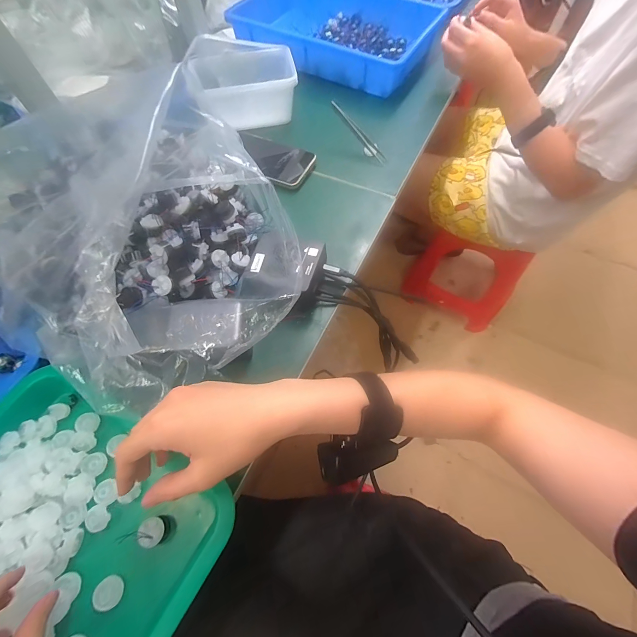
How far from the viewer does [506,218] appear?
73.0 cm

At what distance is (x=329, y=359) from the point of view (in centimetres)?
103.2

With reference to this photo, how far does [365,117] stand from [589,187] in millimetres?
430

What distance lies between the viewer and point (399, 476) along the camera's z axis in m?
0.897

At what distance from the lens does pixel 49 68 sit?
55.1 centimetres

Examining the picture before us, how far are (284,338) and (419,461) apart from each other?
2.479ft

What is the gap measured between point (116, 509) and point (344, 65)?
714 mm

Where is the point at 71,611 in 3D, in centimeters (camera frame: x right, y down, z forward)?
(-19.7, 23.4, 24.6)

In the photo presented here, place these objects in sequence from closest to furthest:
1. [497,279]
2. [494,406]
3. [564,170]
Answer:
1. [494,406]
2. [564,170]
3. [497,279]

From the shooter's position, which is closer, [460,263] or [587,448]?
[587,448]

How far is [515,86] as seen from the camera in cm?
52.4

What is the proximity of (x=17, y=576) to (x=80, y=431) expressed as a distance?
0.365 ft

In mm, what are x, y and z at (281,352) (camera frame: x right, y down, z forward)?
(-43, 39, 359)

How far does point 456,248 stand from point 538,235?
11.59 inches

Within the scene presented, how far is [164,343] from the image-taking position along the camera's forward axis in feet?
1.009

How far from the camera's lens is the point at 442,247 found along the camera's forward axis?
1025 mm

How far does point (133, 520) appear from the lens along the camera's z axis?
27.2 cm

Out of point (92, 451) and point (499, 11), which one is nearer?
point (92, 451)

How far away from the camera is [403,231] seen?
1142 millimetres

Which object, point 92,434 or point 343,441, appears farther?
point 92,434

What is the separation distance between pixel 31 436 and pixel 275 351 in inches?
9.83

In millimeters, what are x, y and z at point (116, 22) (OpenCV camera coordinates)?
(-362, -531, 553)

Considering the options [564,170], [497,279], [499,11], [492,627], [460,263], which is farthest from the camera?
[460,263]
